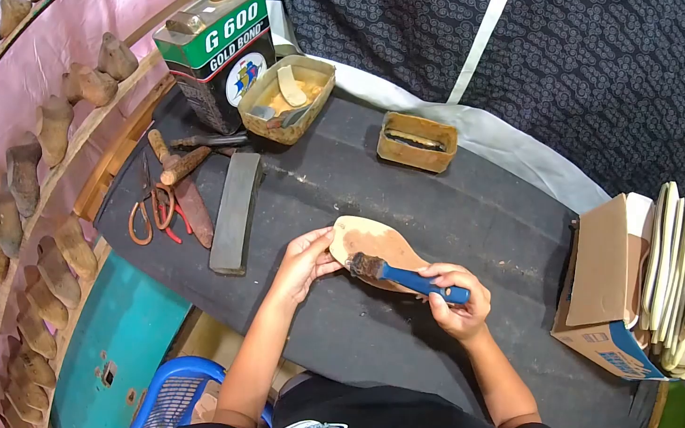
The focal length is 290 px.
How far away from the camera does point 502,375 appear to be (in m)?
0.294

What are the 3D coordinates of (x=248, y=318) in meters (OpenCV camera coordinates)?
(-0.141, 0.151, 0.394)

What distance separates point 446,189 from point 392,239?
0.168m

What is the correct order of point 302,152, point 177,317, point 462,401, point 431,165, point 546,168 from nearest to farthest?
1. point 462,401
2. point 431,165
3. point 302,152
4. point 177,317
5. point 546,168

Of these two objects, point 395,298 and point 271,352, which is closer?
point 271,352

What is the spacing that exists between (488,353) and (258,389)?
0.303 m

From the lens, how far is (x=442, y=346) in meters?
0.386

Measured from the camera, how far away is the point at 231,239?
40.1cm

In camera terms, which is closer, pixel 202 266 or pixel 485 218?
pixel 202 266

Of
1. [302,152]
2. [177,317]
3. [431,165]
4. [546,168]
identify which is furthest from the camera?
[546,168]

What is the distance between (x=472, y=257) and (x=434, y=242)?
0.077 meters

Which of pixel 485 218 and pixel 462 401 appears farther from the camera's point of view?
pixel 485 218

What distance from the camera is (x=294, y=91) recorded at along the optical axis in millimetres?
536

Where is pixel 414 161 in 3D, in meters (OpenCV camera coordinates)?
(0.118, -0.089, 0.465)

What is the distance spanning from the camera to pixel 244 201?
1.405ft

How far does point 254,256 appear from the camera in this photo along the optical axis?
431 millimetres

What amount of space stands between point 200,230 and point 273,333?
8.15 inches

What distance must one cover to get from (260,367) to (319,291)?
0.142 metres

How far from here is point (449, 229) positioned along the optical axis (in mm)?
492

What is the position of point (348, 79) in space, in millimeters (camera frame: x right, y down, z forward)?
(14, -349, 695)

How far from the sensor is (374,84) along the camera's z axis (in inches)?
26.43

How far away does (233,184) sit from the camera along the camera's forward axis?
439 mm

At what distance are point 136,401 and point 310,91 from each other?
89.2 cm
